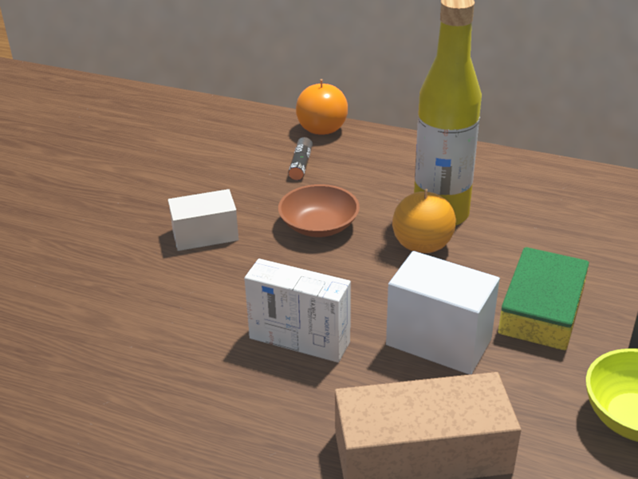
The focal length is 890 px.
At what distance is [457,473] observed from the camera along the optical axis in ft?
2.156

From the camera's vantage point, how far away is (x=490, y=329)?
0.765 meters

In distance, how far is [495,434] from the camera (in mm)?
637

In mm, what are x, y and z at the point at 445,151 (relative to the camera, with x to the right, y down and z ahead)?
(123, -86, 866)

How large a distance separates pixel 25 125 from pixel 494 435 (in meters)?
0.738

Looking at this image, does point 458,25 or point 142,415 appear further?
point 458,25

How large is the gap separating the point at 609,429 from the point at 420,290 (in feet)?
0.604

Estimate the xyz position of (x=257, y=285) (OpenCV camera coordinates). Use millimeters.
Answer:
(-52, 39, 747)

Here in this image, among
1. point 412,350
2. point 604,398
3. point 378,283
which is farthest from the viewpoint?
point 378,283

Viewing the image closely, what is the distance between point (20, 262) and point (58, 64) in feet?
2.815

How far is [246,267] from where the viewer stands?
0.871 metres

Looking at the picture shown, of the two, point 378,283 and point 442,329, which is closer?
point 442,329

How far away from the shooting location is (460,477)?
661 mm

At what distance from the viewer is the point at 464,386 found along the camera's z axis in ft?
2.200

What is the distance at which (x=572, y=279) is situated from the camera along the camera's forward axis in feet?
2.616

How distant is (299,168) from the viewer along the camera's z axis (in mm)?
985

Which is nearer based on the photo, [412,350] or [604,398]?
[604,398]

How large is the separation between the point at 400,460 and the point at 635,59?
82.5cm

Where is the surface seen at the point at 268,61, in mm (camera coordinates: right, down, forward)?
(-84, -295, 1472)

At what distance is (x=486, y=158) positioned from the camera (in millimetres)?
1026

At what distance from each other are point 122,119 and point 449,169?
0.453m

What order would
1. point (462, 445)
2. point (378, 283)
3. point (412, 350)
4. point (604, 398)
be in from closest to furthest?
point (462, 445) < point (604, 398) < point (412, 350) < point (378, 283)

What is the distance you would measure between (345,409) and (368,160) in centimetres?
43.3
